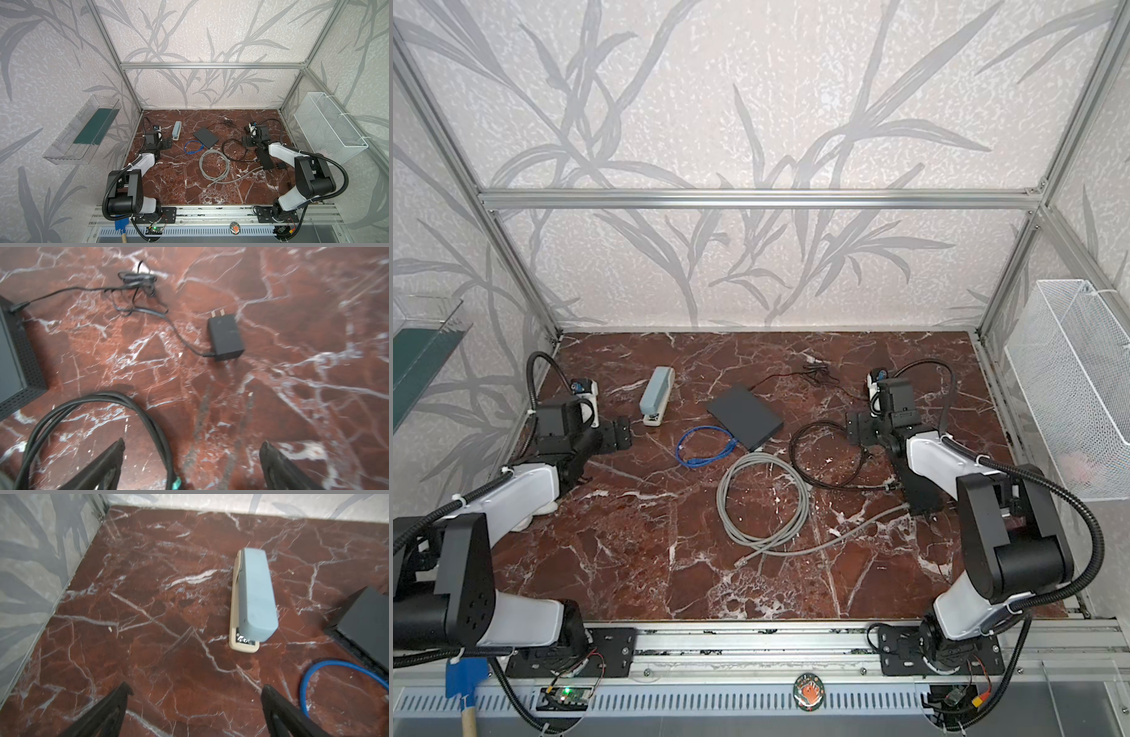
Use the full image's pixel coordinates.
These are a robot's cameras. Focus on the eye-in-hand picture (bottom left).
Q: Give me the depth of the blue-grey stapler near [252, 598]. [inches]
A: 6.1 in
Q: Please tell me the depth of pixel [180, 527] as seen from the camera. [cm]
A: 30.1 cm
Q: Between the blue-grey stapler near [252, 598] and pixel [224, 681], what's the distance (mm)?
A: 105 mm
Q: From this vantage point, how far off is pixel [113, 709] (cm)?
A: 8.0 cm
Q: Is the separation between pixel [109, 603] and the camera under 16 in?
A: yes
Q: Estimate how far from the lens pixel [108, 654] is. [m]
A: 0.191 m
